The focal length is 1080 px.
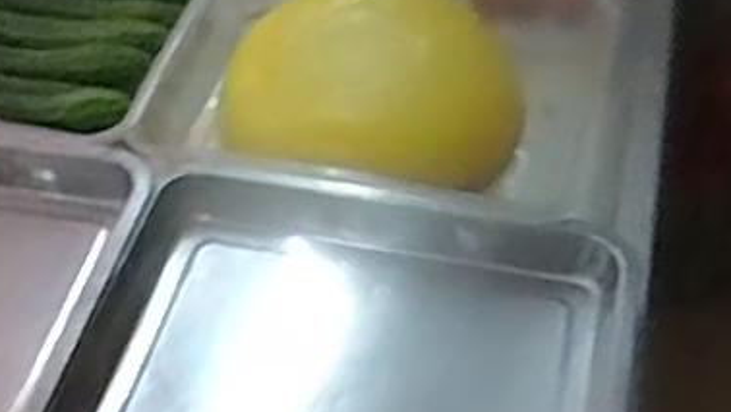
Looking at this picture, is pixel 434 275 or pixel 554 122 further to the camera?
pixel 554 122

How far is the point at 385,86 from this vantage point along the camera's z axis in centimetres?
84.8

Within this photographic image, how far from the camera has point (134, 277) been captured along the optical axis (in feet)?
2.637

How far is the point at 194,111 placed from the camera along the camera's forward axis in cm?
93.8

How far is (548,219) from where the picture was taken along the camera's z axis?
76.0 centimetres

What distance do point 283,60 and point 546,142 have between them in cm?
22.0

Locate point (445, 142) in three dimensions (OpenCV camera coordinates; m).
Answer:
(0.064, -0.051, 0.856)

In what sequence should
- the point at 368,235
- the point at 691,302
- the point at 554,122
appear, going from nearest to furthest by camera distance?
the point at 368,235
the point at 554,122
the point at 691,302

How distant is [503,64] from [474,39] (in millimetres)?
32

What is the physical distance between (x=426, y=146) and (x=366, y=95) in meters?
0.062

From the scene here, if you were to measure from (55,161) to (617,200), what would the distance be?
0.426 m

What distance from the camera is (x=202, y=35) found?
3.090 feet

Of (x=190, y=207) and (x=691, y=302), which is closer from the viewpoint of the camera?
(x=190, y=207)

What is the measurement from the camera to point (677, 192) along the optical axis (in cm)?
145.1

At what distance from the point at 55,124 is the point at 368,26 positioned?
0.839 ft

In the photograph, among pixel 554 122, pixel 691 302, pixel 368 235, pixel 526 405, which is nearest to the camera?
pixel 526 405

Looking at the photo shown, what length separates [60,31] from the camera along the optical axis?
923 millimetres

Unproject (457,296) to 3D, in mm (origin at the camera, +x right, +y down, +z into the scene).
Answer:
(65, 64, 759)

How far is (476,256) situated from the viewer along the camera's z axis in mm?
777

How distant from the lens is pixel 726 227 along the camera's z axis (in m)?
1.471

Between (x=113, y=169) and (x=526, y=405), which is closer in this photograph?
(x=526, y=405)

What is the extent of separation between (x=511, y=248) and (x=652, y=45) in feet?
0.862

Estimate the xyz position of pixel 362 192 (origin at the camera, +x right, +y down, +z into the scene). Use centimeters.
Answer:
(-0.2, -1.0, 77.0)
